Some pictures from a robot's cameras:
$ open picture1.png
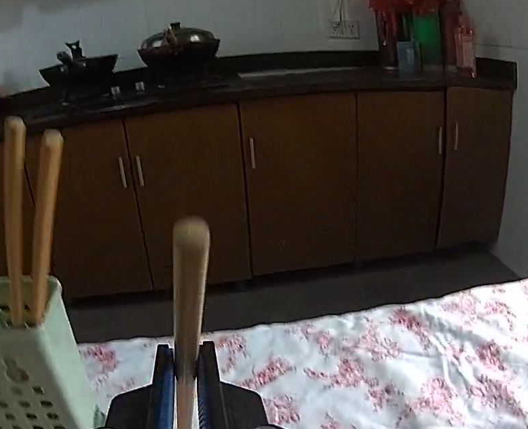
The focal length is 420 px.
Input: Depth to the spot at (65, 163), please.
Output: About 128 centimetres.
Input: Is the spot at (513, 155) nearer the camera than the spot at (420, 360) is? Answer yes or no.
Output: No.
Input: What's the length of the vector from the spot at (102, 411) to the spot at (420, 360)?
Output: I get 30 centimetres.
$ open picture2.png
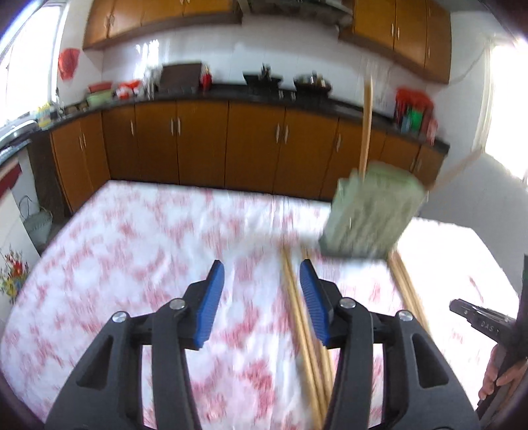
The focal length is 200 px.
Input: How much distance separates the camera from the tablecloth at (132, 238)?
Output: It's about 27 centimetres away.
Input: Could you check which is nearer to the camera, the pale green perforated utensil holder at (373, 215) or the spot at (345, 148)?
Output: The closer one is the pale green perforated utensil holder at (373, 215).
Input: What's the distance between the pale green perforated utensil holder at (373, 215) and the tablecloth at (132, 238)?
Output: I get 35 centimetres.
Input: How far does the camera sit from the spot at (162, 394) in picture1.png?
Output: Looks like 9 centimetres.
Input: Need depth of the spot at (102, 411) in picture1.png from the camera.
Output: That's 31 centimetres.
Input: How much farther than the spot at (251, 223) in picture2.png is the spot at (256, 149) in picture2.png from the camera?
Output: Around 100 centimetres deeper.
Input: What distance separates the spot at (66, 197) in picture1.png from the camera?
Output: Maybe 132 centimetres.
